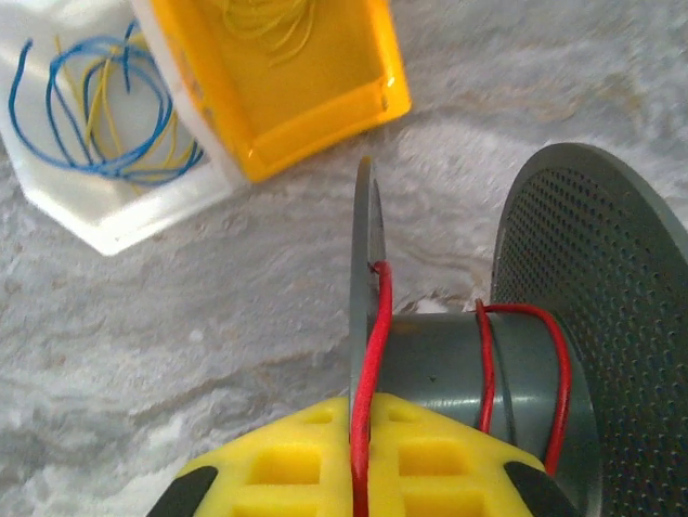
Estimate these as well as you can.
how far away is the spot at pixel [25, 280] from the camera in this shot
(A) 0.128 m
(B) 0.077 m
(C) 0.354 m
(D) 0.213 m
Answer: C
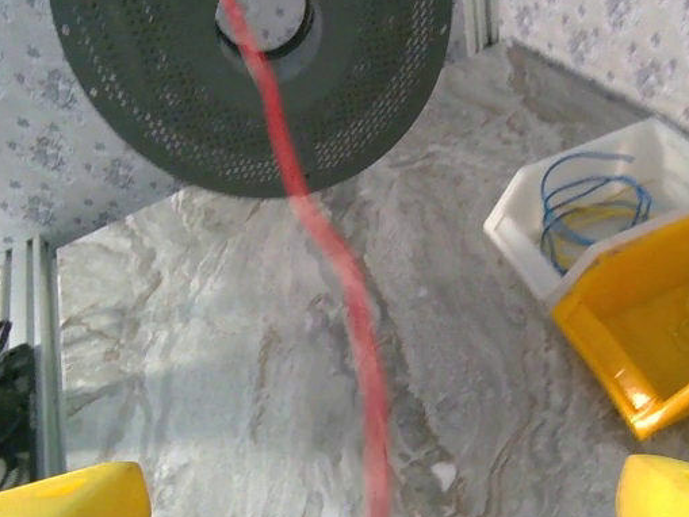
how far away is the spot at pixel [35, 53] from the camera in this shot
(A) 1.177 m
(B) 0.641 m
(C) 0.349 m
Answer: B
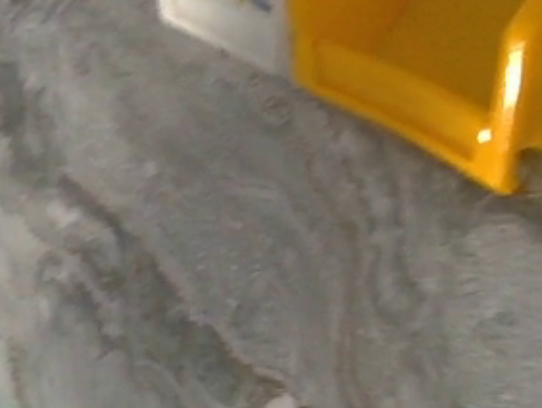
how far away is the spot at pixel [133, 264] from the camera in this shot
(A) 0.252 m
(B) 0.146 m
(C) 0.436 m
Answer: C
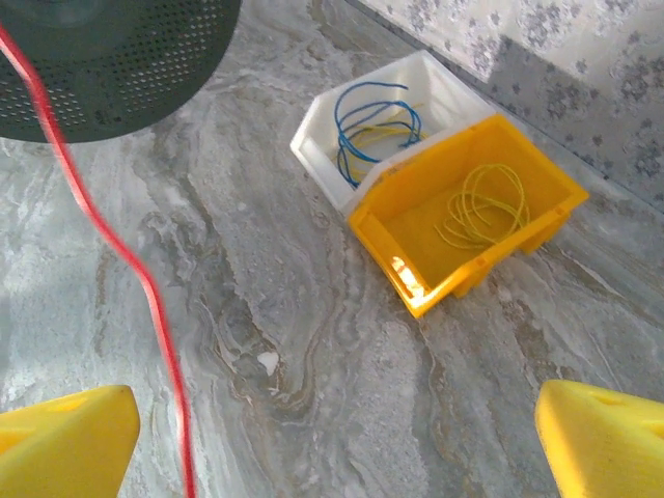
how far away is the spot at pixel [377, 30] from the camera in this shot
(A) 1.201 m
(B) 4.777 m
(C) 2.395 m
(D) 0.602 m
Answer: D
